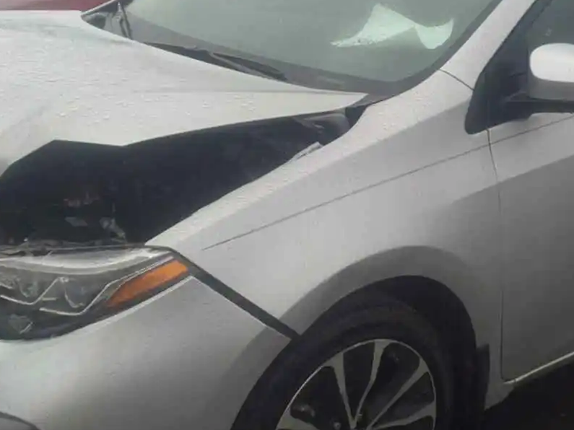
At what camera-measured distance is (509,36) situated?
2540 mm

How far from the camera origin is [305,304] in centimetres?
211

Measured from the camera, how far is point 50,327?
1966 mm

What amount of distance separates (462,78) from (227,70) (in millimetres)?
644

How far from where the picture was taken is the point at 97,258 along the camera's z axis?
2.03 metres

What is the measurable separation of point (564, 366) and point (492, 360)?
0.49m

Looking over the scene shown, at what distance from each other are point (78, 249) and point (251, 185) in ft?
1.27

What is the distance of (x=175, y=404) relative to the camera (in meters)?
1.98

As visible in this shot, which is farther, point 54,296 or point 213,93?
point 213,93

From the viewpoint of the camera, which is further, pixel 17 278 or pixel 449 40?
pixel 449 40

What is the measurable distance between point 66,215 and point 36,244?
0.63 feet

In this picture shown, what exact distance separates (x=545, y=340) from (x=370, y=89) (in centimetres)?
86

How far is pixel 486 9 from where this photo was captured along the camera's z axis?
262cm

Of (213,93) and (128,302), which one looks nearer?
(128,302)

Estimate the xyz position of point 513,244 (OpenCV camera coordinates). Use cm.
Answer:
(58, 8, 250)

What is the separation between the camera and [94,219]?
2.35 metres

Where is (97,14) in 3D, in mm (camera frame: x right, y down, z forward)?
(-652, -691, 3425)

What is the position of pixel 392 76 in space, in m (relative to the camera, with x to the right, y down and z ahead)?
(0.27, -0.36, 2.55)

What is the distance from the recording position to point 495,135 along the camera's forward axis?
2466mm

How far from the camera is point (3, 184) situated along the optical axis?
7.49ft

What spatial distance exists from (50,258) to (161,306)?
0.27 metres
